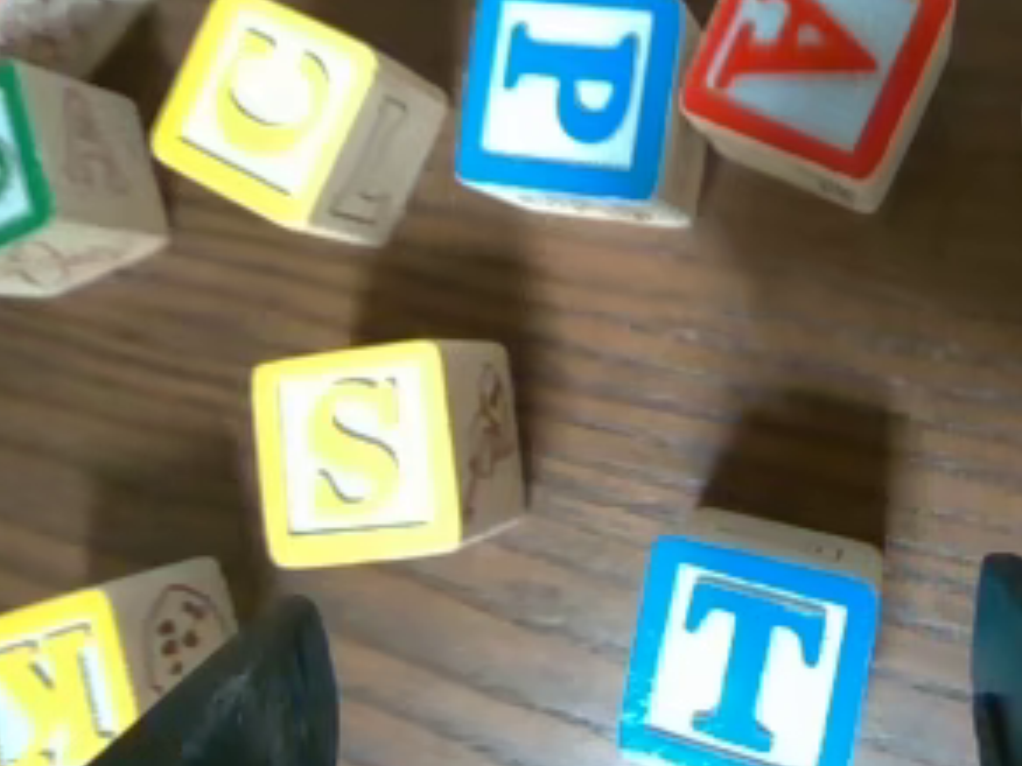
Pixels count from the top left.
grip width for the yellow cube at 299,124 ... 3.9 centimetres
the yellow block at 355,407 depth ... 16.3 centimetres
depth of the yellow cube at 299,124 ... 17.0 centimetres
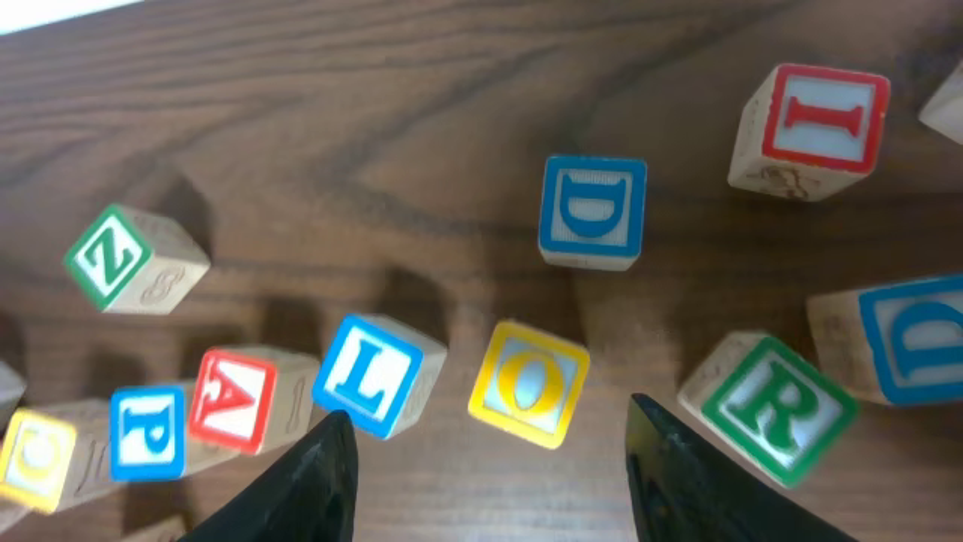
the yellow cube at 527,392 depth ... 14.4 centimetres
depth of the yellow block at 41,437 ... 17.6 centimetres
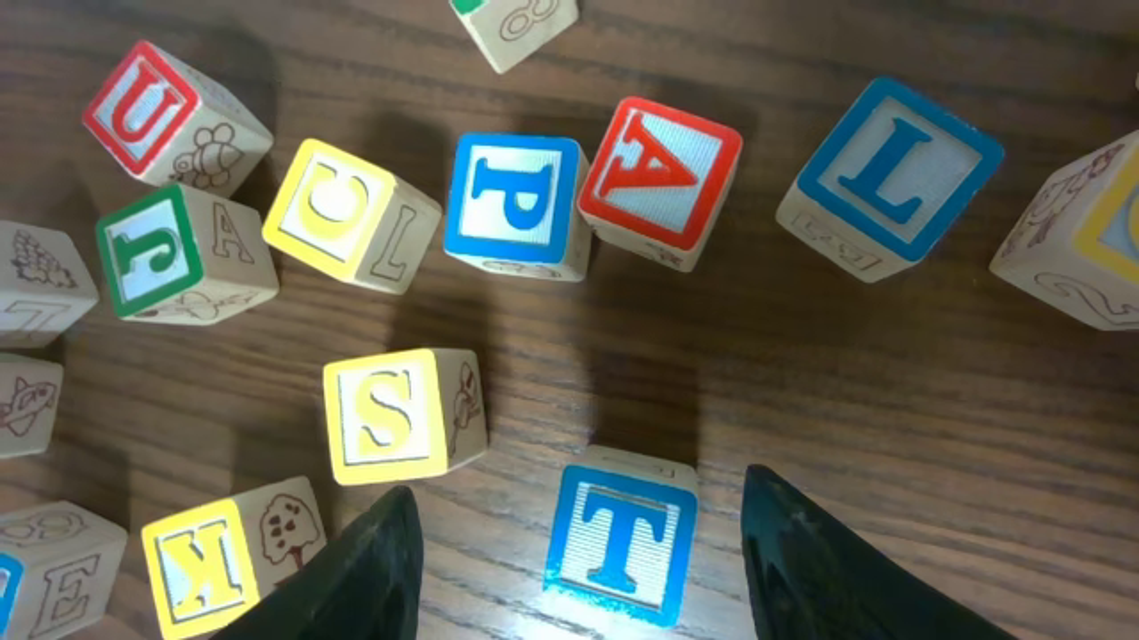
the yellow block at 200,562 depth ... 14.5 centimetres
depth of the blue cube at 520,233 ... 13.5 centimetres
